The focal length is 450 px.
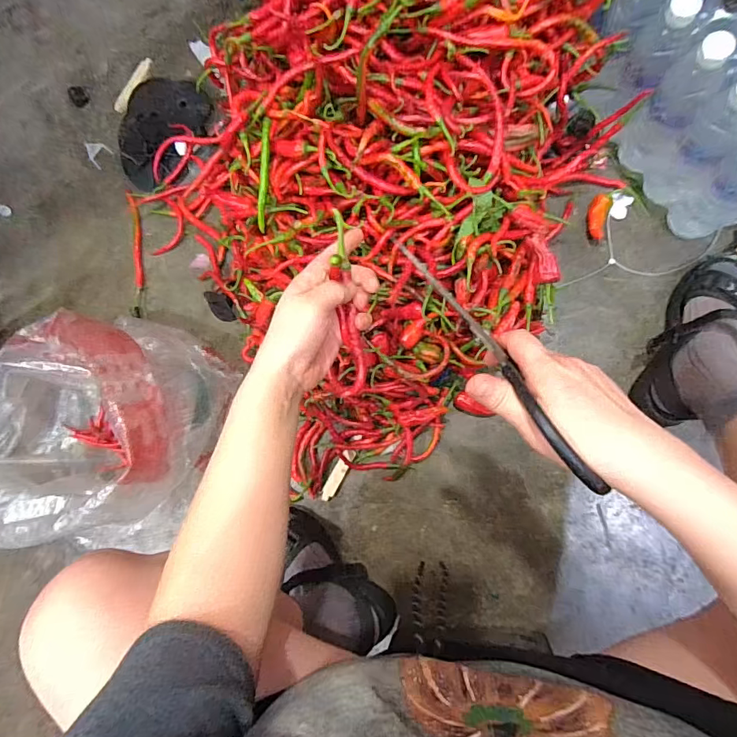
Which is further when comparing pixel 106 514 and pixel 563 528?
pixel 563 528

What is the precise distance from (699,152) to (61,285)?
1043mm

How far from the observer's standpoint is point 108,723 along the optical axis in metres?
0.20

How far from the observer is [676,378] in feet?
1.87

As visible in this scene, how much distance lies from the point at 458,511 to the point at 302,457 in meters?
0.26

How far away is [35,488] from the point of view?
2.124 feet

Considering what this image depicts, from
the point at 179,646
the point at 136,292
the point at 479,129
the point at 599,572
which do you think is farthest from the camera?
the point at 136,292

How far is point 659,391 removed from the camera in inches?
23.74

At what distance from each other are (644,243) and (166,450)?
2.463 feet

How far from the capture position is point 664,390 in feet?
1.95

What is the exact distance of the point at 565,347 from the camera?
0.69 metres

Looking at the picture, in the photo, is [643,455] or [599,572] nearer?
[643,455]

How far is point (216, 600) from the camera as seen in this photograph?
301 mm

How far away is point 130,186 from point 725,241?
0.99 meters

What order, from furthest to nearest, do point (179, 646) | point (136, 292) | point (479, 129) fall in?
point (136, 292) → point (479, 129) → point (179, 646)

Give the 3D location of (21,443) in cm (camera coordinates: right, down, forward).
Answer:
(-59.4, 12.9, 77.0)

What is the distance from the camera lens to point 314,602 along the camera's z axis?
1.811 feet

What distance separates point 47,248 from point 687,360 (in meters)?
1.08

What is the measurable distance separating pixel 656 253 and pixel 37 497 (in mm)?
963

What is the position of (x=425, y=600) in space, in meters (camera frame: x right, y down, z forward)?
(0.087, 0.353, 0.686)

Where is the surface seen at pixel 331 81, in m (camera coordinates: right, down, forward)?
(-0.048, -0.372, 0.583)

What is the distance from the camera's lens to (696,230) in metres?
0.63

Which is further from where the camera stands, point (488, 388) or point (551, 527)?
point (551, 527)
